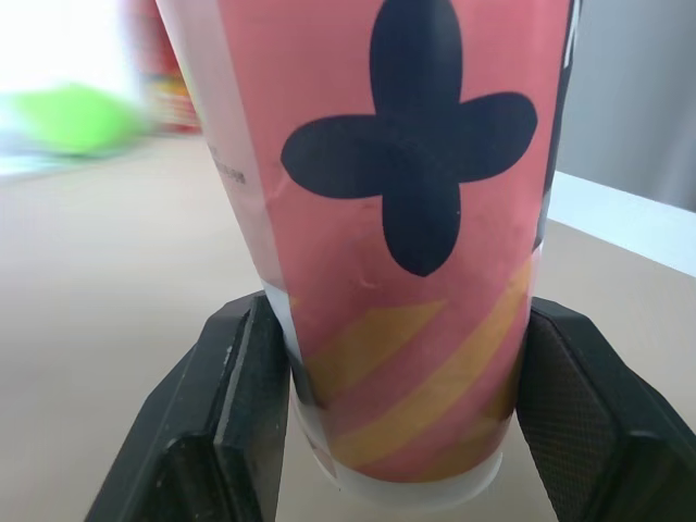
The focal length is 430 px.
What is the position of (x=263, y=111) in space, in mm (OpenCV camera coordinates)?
(-11, -20, 56)

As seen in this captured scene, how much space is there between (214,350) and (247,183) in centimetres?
2.6

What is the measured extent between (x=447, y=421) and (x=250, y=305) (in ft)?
0.131

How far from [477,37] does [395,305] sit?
0.036 metres

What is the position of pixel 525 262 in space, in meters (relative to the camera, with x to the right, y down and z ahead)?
(0.027, 0.000, 0.065)

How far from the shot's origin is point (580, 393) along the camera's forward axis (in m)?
0.063

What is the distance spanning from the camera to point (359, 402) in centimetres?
7.2

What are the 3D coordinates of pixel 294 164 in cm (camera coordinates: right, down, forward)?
(-0.7, -1.3, 5.7)

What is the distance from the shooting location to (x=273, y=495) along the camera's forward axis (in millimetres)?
68

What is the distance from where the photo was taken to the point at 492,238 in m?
0.061

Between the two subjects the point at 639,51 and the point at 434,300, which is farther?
the point at 639,51

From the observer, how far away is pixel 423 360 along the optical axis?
0.066 meters

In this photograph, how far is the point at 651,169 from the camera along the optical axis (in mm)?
833

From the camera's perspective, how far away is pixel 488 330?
0.219 ft

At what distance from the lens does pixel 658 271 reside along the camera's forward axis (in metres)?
0.243

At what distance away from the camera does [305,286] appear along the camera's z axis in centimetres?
6.4

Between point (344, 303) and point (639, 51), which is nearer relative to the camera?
point (344, 303)

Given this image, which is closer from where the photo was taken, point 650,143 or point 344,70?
point 344,70

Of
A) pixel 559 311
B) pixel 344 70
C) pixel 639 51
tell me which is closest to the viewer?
pixel 344 70

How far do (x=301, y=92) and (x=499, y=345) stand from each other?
49 mm

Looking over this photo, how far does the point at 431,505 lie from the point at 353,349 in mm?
42

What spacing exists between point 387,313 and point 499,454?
0.050 m

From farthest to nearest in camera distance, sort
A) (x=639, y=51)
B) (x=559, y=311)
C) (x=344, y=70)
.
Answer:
(x=639, y=51), (x=559, y=311), (x=344, y=70)
